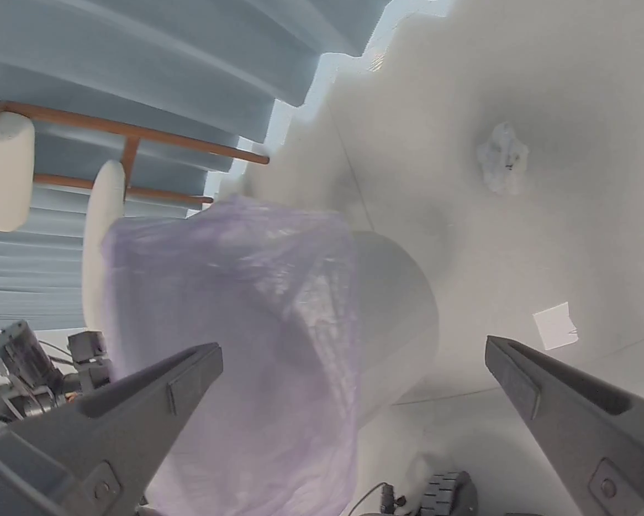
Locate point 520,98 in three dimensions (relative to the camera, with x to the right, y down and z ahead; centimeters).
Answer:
(35.2, -27.4, 38.2)

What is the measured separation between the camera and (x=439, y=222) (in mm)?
502

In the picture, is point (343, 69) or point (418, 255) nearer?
point (418, 255)

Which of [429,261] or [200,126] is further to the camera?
[200,126]

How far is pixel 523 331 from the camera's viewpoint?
40.8 centimetres

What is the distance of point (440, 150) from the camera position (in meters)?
0.493

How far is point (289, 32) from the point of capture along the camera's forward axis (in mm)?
544

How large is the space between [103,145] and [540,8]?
1.098 meters

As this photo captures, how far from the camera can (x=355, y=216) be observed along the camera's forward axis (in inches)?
24.53

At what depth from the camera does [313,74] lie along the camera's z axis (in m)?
0.654

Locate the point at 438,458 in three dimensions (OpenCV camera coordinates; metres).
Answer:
(0.223, 0.420, 0.505)

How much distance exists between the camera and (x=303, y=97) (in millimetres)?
668

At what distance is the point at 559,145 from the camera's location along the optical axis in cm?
35.0

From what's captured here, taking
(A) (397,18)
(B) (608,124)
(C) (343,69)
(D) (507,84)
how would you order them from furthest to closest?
(C) (343,69), (A) (397,18), (D) (507,84), (B) (608,124)

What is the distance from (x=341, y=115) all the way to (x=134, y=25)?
1.606 ft

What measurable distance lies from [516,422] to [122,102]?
3.325 feet

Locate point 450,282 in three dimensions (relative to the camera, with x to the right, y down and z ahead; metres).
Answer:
(0.232, 0.050, 0.493)

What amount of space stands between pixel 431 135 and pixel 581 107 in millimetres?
286

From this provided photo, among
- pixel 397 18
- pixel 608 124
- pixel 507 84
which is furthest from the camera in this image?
pixel 397 18

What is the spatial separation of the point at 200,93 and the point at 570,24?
822mm

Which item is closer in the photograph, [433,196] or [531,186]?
[531,186]

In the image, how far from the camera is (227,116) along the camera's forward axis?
68.6 centimetres

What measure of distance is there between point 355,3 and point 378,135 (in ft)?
0.991
